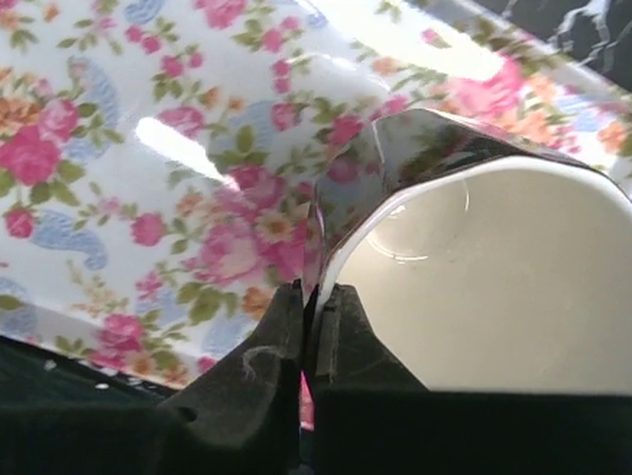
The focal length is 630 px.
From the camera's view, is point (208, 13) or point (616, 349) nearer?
point (616, 349)

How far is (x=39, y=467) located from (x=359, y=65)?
255 mm

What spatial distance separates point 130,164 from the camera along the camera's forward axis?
27.5cm

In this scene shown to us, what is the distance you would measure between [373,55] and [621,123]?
0.415ft

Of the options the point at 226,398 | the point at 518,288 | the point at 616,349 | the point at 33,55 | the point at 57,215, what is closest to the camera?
the point at 226,398

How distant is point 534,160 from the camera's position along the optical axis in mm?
119

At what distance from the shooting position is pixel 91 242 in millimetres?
285

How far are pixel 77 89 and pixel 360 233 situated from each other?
0.186 meters

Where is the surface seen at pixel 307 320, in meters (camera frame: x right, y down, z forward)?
(-0.001, 0.016, 0.119)

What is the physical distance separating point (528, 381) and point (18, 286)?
22.8 centimetres

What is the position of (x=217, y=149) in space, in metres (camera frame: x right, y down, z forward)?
(-0.042, -0.038, 0.276)

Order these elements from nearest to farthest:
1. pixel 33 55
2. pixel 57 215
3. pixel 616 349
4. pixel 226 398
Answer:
pixel 226 398
pixel 616 349
pixel 33 55
pixel 57 215

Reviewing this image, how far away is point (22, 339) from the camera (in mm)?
282

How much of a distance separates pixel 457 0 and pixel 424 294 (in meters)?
0.131

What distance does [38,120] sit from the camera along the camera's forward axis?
0.264 metres

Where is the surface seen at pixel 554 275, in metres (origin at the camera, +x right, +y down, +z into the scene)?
(0.065, 0.010, 0.166)

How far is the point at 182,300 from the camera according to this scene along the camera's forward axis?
30.1 cm

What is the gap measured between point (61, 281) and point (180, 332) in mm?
59

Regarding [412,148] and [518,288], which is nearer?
[412,148]

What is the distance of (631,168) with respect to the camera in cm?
29.5

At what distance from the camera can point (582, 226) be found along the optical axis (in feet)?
0.494

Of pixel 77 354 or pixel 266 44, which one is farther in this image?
pixel 77 354

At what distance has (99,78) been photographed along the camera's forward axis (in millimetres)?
261
